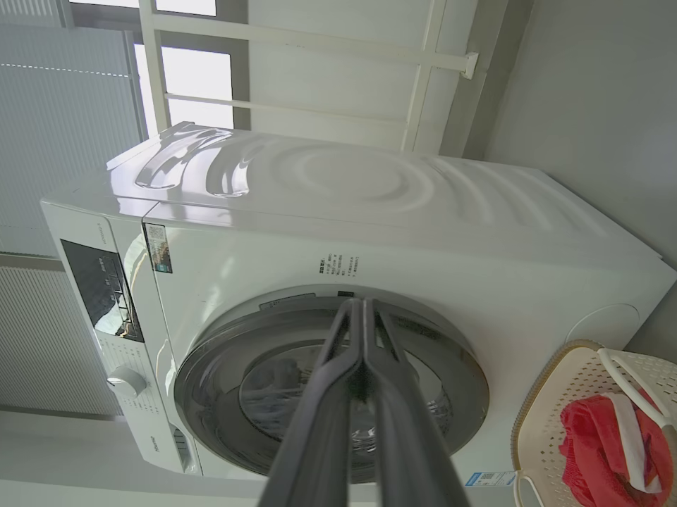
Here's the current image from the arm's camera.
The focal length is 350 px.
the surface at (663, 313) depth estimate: 466 mm
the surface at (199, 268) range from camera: 433 mm
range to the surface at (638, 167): 541 mm
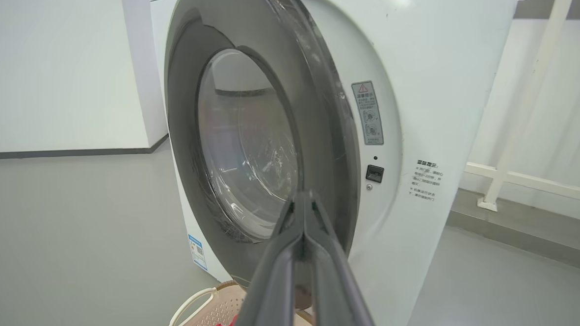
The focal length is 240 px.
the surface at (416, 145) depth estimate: 268 mm
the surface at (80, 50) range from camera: 1202 mm
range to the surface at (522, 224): 889 mm
